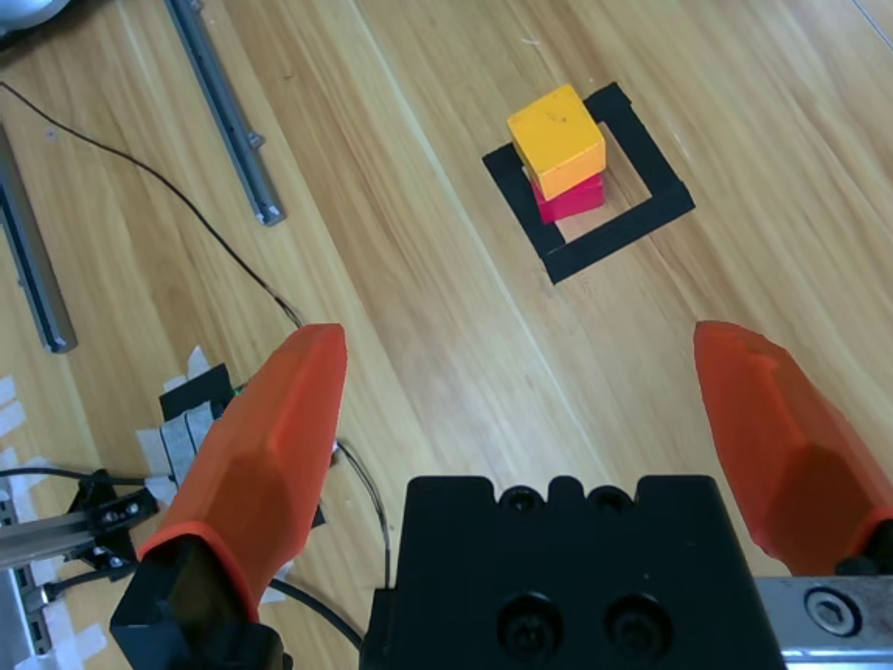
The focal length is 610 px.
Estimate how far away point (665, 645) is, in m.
0.064
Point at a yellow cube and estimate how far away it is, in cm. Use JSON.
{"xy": [556, 137], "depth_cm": 32.4}
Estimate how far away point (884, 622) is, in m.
0.071
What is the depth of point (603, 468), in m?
0.369
